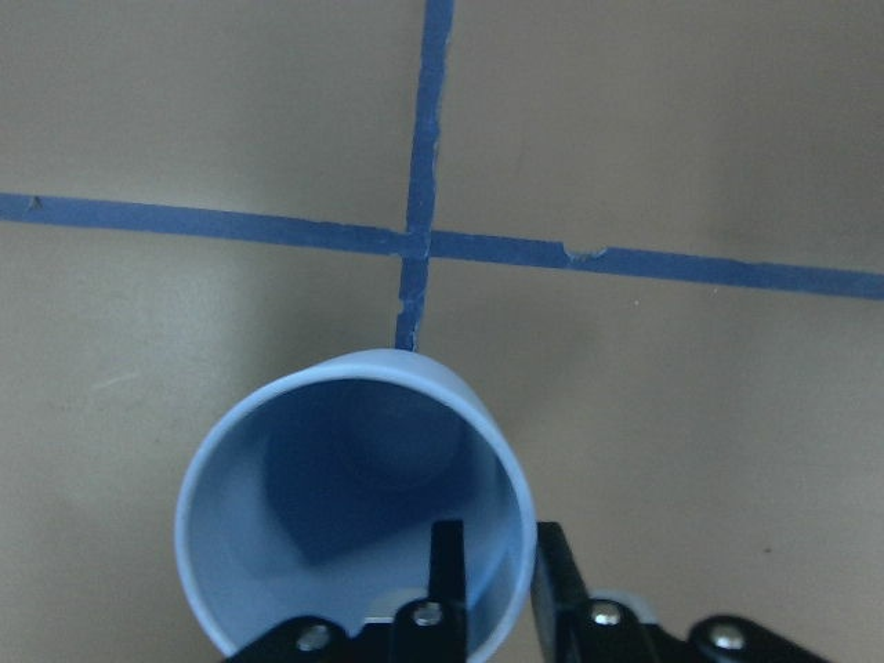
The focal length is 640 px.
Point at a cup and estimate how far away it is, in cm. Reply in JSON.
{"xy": [318, 486], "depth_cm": 21.1}
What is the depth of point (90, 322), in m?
0.237
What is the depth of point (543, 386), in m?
0.244
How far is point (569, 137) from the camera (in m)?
0.232
